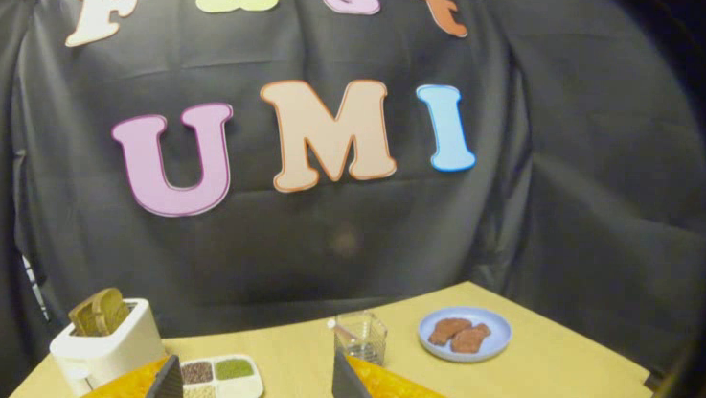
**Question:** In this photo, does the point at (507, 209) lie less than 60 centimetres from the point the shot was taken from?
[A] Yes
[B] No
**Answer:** B

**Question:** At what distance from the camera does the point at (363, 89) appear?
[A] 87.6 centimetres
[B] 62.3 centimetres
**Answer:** A

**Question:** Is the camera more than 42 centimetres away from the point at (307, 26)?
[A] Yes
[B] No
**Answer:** A

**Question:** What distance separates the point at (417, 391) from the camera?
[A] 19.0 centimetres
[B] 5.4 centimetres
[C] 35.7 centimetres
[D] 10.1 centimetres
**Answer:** D

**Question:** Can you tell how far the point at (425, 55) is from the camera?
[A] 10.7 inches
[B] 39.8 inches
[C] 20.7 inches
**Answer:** B

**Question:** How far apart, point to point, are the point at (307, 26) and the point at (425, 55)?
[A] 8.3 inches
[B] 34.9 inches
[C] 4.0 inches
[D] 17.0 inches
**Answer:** D

